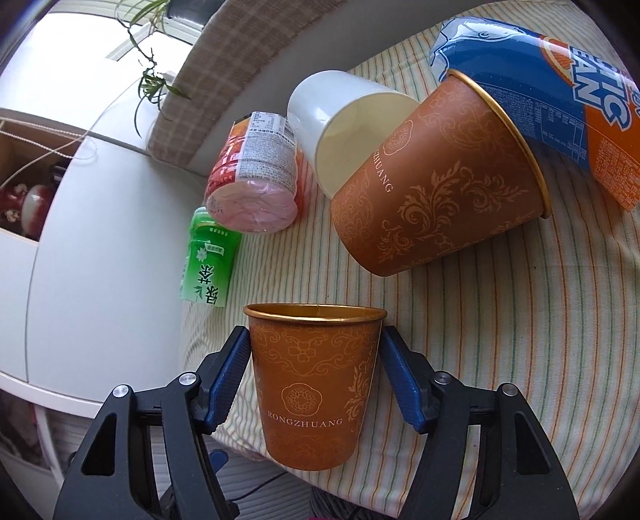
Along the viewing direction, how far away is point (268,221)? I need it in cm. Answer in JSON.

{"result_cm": 21.5}

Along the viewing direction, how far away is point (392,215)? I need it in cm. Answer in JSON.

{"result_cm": 8.6}

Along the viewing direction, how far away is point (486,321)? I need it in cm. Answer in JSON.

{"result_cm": 9.3}

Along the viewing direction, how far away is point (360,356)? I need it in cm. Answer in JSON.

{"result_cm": 9.7}

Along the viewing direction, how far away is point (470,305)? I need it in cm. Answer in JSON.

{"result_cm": 10.2}

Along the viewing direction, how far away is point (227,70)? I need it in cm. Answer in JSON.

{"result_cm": 30.1}

